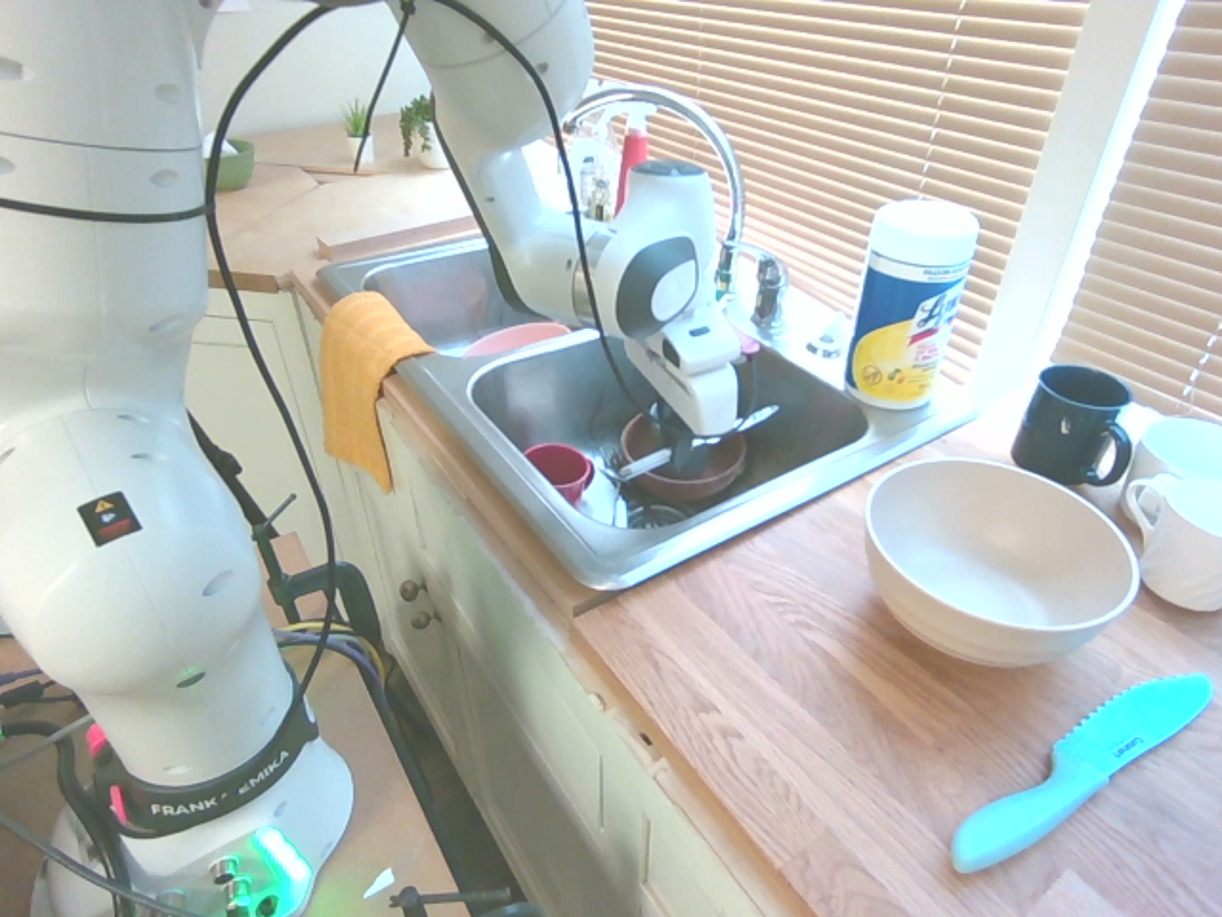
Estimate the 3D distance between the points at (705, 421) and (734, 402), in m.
0.04
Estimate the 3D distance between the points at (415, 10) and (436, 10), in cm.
1.4
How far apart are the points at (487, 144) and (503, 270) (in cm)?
18.2
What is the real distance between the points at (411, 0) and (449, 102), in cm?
7.5
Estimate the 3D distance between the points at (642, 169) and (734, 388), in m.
0.22
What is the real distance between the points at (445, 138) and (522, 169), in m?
0.08
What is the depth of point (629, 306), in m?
0.63
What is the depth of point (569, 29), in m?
0.45
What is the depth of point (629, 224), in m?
0.64
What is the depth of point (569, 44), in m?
0.45
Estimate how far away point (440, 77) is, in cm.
45.8
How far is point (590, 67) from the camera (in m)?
0.48
